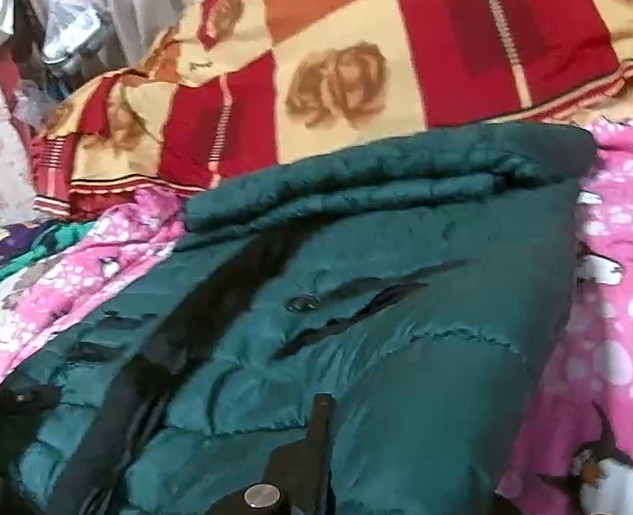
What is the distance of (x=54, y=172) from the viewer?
0.828 meters

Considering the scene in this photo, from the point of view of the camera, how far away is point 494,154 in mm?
334

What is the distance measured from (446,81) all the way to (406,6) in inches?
5.93

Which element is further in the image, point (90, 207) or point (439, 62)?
point (90, 207)

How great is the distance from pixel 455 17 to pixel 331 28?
0.719ft

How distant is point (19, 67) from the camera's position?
1166 millimetres

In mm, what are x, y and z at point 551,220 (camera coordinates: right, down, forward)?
(144, -25, 250)

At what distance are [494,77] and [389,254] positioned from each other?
382 mm

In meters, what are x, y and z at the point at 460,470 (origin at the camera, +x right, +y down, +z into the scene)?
(0.026, 0.039, 0.073)

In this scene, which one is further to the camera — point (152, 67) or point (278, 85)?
point (152, 67)

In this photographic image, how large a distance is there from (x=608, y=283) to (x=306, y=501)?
0.698ft

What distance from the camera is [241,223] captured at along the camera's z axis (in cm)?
46.1

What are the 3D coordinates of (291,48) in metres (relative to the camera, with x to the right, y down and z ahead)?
(-0.050, -0.374, 0.742)

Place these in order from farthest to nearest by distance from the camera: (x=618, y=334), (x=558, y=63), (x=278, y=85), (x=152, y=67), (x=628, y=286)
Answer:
(x=152, y=67), (x=278, y=85), (x=558, y=63), (x=628, y=286), (x=618, y=334)

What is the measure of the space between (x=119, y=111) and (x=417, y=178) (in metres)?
0.739

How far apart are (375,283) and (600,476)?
15.9 cm

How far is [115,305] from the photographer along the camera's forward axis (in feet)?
1.407

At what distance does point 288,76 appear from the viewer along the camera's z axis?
746mm

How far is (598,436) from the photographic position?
141 mm

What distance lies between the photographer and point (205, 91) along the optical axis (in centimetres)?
87.8

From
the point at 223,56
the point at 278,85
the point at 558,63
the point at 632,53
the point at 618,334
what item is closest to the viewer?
the point at 618,334

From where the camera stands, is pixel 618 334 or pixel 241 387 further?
pixel 241 387

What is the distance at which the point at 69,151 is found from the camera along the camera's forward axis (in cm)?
82.8
